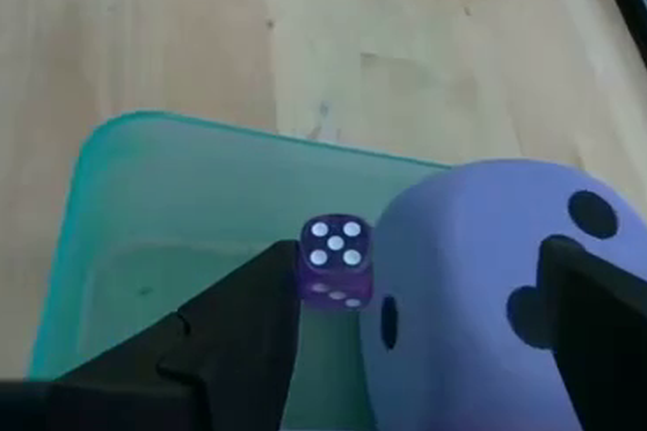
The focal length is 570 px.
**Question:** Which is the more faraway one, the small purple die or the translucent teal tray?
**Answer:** The translucent teal tray.

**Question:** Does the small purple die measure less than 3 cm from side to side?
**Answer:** Yes.

